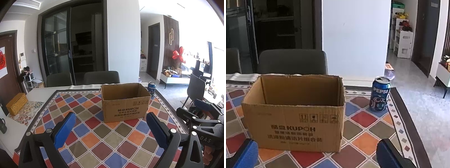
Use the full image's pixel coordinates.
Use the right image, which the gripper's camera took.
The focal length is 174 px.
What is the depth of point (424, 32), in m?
2.835
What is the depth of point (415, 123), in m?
1.585
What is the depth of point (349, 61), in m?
1.567
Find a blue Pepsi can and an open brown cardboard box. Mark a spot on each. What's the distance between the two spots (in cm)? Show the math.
Blue Pepsi can: at (380, 95), depth ≈ 53.7 cm
Open brown cardboard box: at (295, 114), depth ≈ 36.1 cm
Difference in the image plane ≈ 25.6 cm
Depth difference = 53.7 − 36.1 = 17.6 cm
Straight-line distance = √(difference in the image plane² + depth difference²) = √(25.6² + 17.6²) = 31.1 cm
